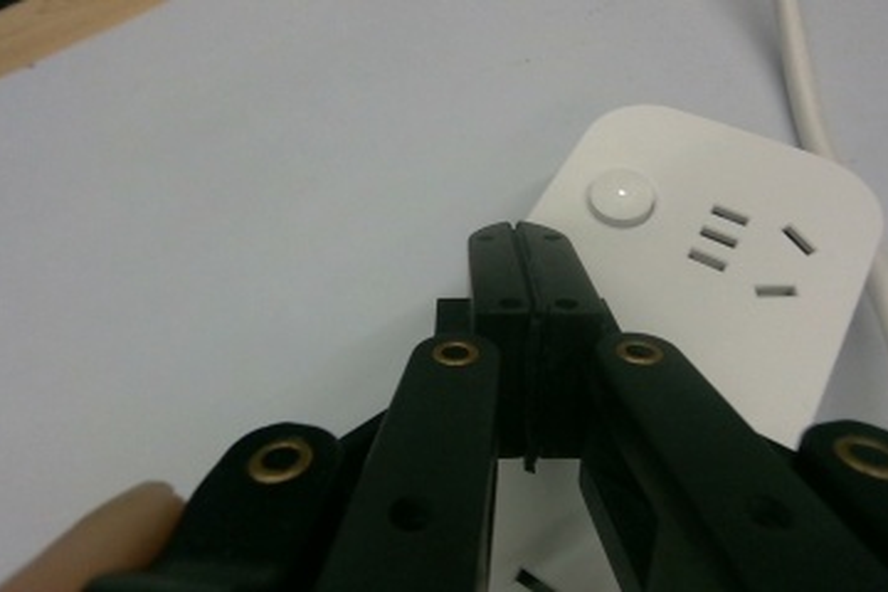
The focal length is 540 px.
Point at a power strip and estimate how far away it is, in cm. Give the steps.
Position in the image: (743, 265)
Edge pixels: (581, 142), (844, 330)
Span in the image = √((844 − 581)² + (330 − 142)²) = 323 px
Actual span ≈ 7.0 cm
Depth = focal length × actual span ÷ span in the image = 540 × 7.0 ÷ 323 = 11.7 cm
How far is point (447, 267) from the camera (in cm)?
15.8
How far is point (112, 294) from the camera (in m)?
0.169
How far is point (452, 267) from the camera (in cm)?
15.8
